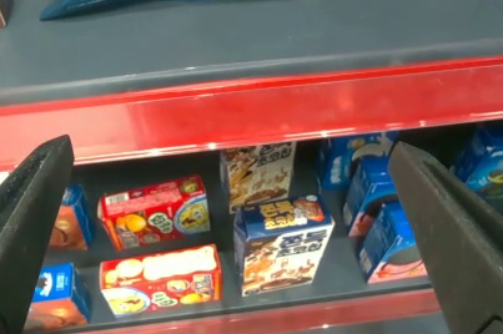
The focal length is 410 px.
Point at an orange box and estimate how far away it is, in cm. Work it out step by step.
Position in the image: (157, 282)
Edge pixels: (102, 290), (219, 271)
Size in pixels = sqrt((219 - 102)**2 + (290 - 271)**2) = 119 px
Real size ~ 15.3 cm
Distance from the camera = focal length * real size / size in pixels = 410 * 15.3 / 119 = 52.7 cm
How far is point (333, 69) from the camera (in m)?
0.247
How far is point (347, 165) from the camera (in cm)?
64.6
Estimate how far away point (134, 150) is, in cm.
26.0
